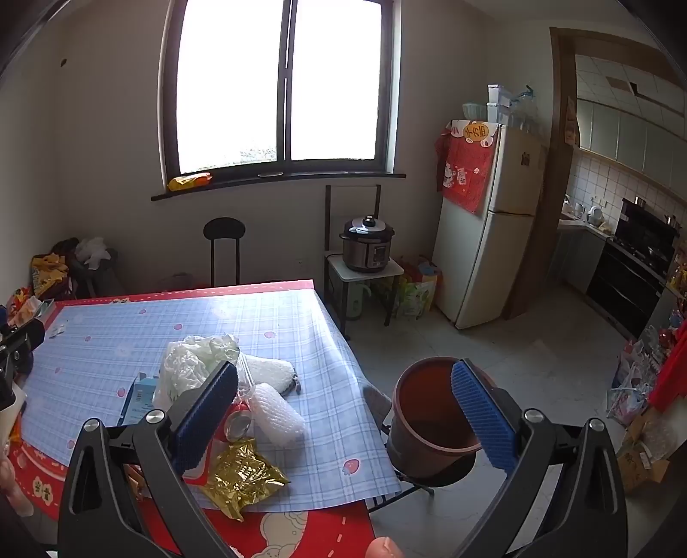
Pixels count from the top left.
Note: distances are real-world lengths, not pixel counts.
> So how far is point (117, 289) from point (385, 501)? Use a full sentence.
In the real scene, point (117, 289) and point (385, 501) are separated by 182.9 cm, point to point.
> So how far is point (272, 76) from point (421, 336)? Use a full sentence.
In the real scene, point (272, 76) and point (421, 336) are separated by 191.7 cm, point to point.
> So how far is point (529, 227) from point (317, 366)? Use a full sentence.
In the real scene, point (529, 227) and point (317, 366) are separated by 167.8 cm, point to point.
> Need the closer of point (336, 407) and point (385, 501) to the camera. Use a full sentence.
Comparing how far point (336, 407) and point (385, 501) are from the camera, the nearer is point (336, 407).
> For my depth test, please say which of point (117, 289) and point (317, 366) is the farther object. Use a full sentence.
In this photo, of point (117, 289) and point (317, 366), the more distant one is point (117, 289).
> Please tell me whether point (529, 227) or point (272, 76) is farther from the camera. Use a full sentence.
In this photo, of point (529, 227) and point (272, 76), the more distant one is point (529, 227).
